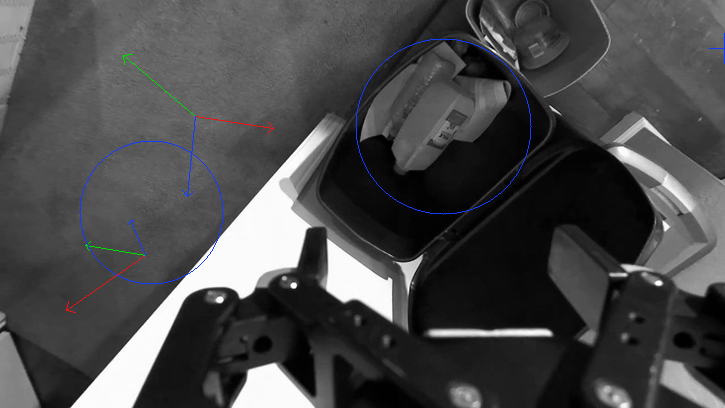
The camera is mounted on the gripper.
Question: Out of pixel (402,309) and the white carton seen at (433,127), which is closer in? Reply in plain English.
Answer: pixel (402,309)

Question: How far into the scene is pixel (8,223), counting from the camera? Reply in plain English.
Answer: It's roughly 161.7 centimetres from the lens.

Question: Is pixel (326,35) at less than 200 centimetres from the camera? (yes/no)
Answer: Yes

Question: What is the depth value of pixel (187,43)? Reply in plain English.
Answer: The camera is 123.1 centimetres from pixel (187,43).

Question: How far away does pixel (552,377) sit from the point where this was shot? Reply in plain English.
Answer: Close to 8.4 centimetres.

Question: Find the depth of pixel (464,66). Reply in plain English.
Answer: Pixel (464,66) sits about 106.8 centimetres away.

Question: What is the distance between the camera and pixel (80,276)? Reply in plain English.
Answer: Somewhere near 171.8 centimetres.

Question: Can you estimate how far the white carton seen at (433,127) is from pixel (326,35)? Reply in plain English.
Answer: Approximately 45.1 centimetres.

